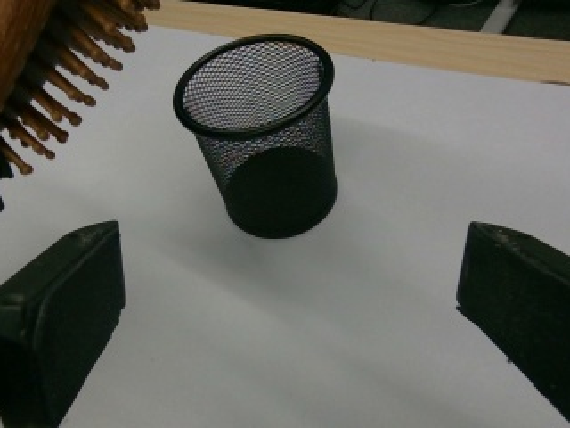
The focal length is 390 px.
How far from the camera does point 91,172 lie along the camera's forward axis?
337 mm

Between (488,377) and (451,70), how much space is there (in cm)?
27.6

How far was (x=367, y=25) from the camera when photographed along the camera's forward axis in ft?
1.428

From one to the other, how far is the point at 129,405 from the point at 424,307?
0.576 feet

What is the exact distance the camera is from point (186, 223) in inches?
11.21

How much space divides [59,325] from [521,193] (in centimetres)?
27.1

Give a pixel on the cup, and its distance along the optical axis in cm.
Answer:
(262, 134), 18.9 cm

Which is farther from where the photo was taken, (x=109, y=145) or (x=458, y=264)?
(x=109, y=145)

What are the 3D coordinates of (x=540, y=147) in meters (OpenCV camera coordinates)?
(0.173, -0.045, 0.275)

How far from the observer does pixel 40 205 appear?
0.322 m

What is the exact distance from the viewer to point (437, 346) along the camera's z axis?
20.9cm

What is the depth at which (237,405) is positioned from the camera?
205mm

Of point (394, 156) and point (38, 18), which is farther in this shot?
point (394, 156)

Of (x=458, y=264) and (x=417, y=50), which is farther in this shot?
(x=417, y=50)

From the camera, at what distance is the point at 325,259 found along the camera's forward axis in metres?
0.249

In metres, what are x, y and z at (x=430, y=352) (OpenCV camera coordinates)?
(0.075, 0.072, 0.208)

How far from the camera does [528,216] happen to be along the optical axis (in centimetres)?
24.6

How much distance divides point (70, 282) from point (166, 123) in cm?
32.1
